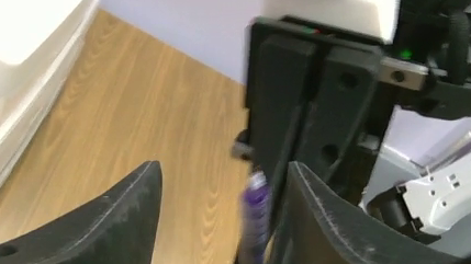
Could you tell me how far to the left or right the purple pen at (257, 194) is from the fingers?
right by 1.1 centimetres
